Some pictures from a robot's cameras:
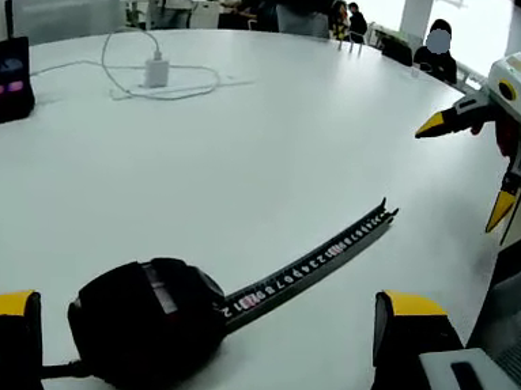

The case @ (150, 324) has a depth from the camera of 11 centimetres.
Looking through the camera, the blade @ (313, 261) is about 25 centimetres away.
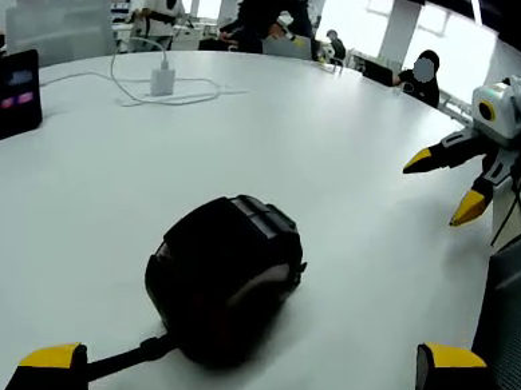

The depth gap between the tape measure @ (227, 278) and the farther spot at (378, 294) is 11 centimetres.
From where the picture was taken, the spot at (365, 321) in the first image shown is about 23 centimetres away.
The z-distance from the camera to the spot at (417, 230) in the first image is 33 centimetres.
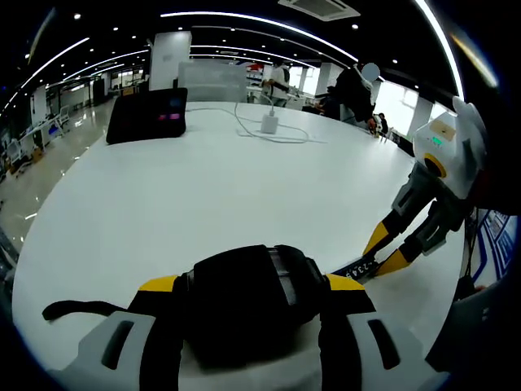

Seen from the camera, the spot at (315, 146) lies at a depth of 48 centimetres.
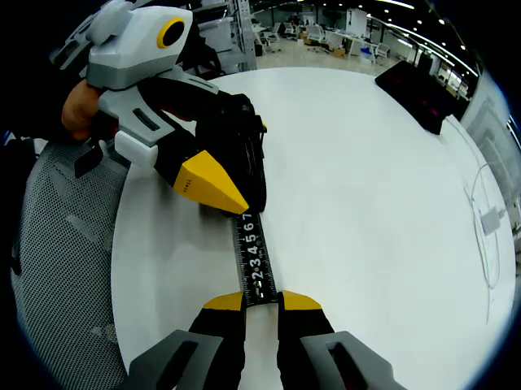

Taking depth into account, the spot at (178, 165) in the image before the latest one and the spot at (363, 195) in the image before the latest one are 37 centimetres apart.
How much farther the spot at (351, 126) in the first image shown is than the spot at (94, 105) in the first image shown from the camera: 12 centimetres.
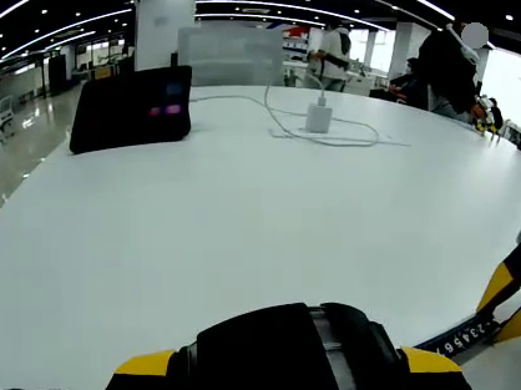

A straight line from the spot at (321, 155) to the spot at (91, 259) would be 35 centimetres long.
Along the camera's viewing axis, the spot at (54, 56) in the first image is 58 centimetres out.
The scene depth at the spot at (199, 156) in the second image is 35 centimetres.
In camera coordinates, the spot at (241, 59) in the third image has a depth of 483 centimetres.
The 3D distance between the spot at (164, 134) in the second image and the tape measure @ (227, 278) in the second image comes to 32 centimetres.
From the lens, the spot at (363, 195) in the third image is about 31 centimetres away.
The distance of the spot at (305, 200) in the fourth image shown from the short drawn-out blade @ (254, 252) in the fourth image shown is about 7 centimetres.
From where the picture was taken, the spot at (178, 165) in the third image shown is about 29 centimetres away.
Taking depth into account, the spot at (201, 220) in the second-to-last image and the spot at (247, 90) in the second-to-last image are 26 centimetres apart.
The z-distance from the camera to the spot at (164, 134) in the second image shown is 39 centimetres.
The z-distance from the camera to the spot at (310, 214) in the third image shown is 24 centimetres.
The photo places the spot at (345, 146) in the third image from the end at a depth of 57 centimetres.
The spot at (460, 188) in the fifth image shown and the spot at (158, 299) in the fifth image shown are 47 centimetres apart.
